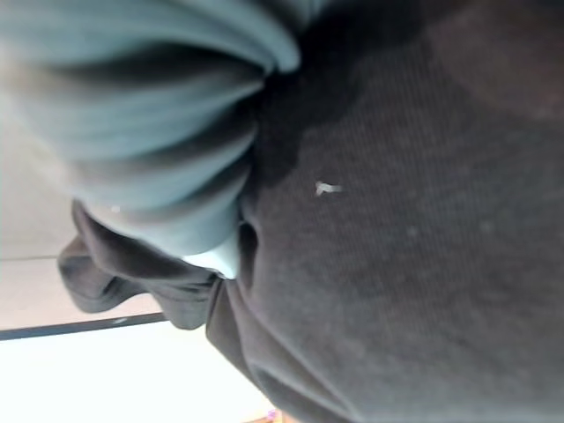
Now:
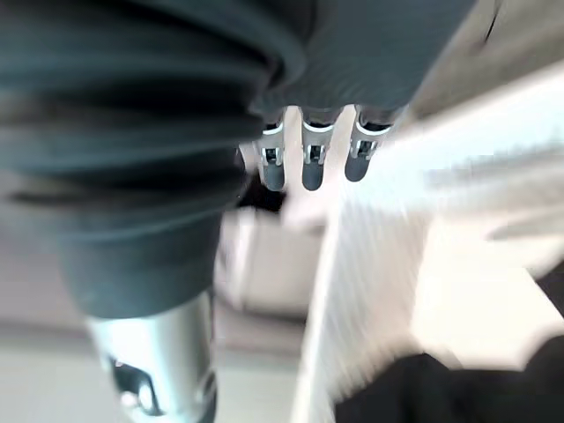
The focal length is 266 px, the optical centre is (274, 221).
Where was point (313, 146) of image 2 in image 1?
moved
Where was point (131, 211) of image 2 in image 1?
moved
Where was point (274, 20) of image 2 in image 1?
moved
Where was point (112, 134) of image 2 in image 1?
moved
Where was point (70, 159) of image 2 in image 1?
moved
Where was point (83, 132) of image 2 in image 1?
moved
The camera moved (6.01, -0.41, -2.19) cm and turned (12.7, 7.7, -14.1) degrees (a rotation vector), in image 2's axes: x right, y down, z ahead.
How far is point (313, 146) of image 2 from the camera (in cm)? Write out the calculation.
Match in image 1: it moved, so can't triangulate
Estimated depth ≈ 15.4 cm
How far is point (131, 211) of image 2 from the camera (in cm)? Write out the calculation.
Match in image 1: it moved, so can't triangulate
Estimated depth ≈ 5.5 cm
